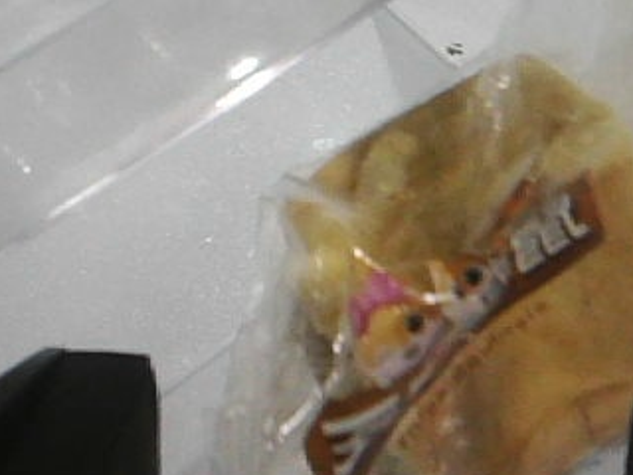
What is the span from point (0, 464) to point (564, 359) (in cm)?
10.5

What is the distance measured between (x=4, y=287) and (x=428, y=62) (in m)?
0.185

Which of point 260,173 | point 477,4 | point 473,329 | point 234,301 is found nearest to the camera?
point 473,329

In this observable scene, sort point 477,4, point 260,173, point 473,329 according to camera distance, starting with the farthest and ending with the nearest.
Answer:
point 477,4 > point 260,173 > point 473,329

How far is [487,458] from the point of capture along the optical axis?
17.0cm

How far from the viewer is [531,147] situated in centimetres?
16.1

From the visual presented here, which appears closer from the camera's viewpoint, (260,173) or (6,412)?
(6,412)

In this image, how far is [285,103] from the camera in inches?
15.59

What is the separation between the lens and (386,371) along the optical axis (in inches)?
6.10

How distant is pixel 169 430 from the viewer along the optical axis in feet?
1.100

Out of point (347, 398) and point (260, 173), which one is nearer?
point (347, 398)

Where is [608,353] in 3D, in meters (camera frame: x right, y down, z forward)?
(0.053, 0.021, 0.172)

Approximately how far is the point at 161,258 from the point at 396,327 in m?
0.227

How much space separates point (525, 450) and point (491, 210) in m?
0.046

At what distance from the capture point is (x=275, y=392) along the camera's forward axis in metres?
0.174

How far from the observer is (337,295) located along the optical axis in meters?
0.156

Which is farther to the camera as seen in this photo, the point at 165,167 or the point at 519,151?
the point at 165,167

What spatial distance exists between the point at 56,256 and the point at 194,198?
55 mm

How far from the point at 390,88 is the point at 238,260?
0.096 meters

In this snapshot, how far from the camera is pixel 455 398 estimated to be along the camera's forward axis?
16.2 cm

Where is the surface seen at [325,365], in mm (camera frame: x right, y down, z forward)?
(2, 21, 160)

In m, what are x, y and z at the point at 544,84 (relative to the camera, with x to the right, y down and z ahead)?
(0.041, -0.027, 0.170)

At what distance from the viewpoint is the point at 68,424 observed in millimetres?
100
